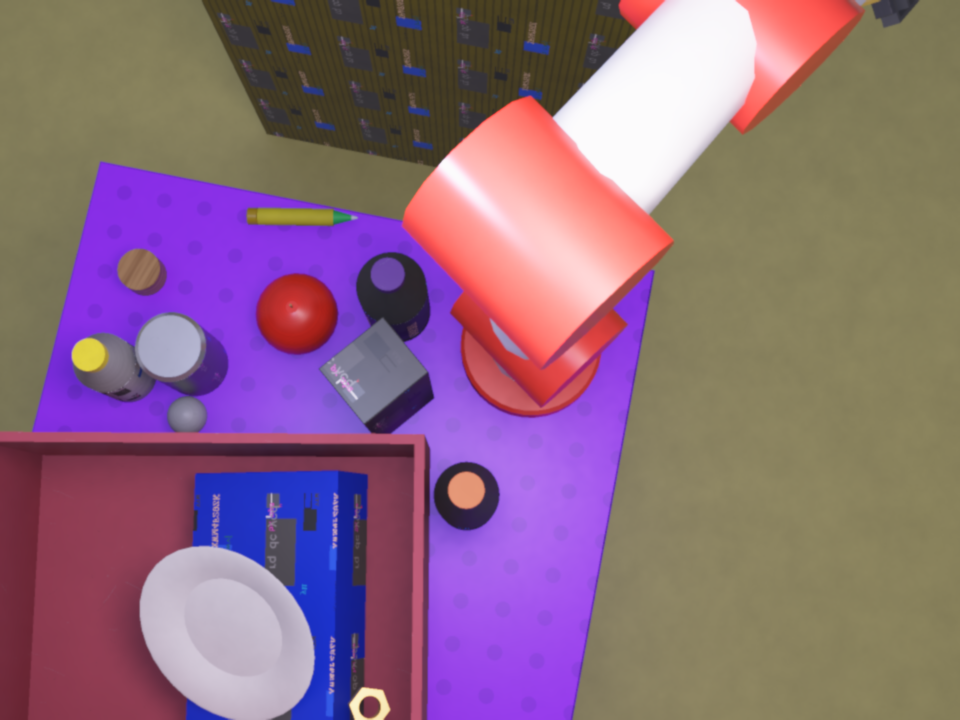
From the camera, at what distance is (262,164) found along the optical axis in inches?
84.11

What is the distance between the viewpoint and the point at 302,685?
114.0 cm

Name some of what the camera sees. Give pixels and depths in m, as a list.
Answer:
- box [380, 379]: 1.110 m

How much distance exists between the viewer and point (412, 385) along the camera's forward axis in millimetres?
1112

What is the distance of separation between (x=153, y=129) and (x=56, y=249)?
25.6 centimetres

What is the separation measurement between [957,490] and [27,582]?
146.3 centimetres

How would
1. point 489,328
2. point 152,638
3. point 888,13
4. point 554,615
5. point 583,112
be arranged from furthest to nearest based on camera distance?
point 554,615
point 152,638
point 489,328
point 888,13
point 583,112

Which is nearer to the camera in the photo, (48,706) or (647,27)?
(647,27)

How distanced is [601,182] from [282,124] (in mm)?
1438

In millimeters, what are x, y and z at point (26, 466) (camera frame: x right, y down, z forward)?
(-441, 104, 1244)

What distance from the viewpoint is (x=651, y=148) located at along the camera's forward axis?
2.446 feet

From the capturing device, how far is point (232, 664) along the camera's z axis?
1177mm

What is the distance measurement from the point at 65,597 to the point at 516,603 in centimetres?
44.8

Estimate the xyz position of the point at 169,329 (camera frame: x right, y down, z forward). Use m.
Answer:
(-0.289, -0.028, 1.190)

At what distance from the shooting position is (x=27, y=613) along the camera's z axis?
125.0 centimetres

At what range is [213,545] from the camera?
121.4cm

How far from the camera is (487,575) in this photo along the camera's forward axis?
1280 mm

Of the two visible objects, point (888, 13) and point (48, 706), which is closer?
point (888, 13)
